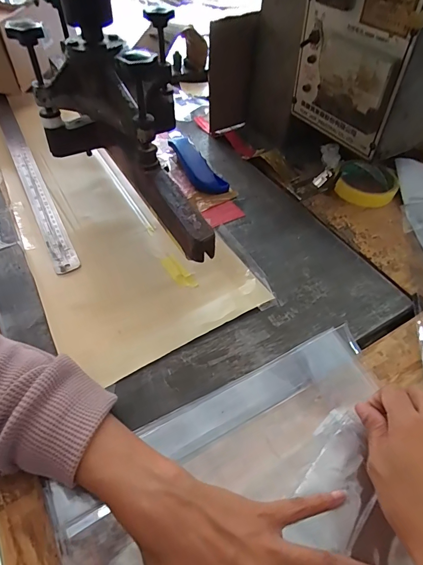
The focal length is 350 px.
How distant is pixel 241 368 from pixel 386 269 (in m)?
0.230

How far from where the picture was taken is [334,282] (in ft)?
1.329

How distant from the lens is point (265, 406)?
1.008ft

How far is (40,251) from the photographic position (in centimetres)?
41.2

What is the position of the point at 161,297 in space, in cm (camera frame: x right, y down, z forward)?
(-5.4, 1.6, 37.6)

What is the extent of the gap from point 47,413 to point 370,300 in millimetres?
334

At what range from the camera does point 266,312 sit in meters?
0.372

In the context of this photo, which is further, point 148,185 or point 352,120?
point 352,120

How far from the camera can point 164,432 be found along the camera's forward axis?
0.943 ft

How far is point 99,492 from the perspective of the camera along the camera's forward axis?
0.225 meters

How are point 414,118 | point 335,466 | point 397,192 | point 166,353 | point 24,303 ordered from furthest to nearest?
point 397,192 → point 414,118 → point 24,303 → point 166,353 → point 335,466

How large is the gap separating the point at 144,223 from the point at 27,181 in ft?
0.616

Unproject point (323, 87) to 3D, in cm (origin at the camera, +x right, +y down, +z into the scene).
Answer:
(13.8, -24.0, 43.0)

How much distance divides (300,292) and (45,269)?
0.945ft

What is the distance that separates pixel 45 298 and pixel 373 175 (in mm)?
488

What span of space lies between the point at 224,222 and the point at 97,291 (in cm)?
18.7

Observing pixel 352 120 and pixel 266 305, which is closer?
pixel 266 305

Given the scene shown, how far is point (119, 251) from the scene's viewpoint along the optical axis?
41.5cm

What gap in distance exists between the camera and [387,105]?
38.2cm

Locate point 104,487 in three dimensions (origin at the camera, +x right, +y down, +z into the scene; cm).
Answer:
(-6.9, 13.2, 22.5)

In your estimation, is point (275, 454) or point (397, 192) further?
point (397, 192)

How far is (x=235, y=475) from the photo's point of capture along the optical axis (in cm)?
27.7

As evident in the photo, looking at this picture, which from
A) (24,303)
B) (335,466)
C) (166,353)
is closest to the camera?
(335,466)
